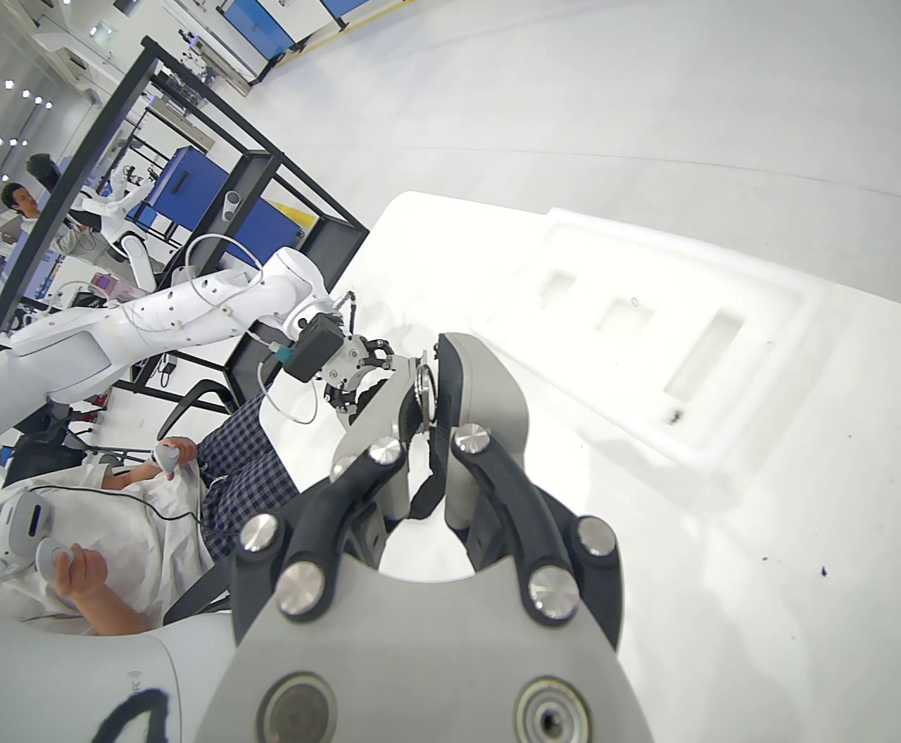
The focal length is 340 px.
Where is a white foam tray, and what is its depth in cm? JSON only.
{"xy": [673, 336], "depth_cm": 33.3}
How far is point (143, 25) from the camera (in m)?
3.914
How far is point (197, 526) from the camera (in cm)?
71.4
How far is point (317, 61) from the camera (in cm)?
366.7
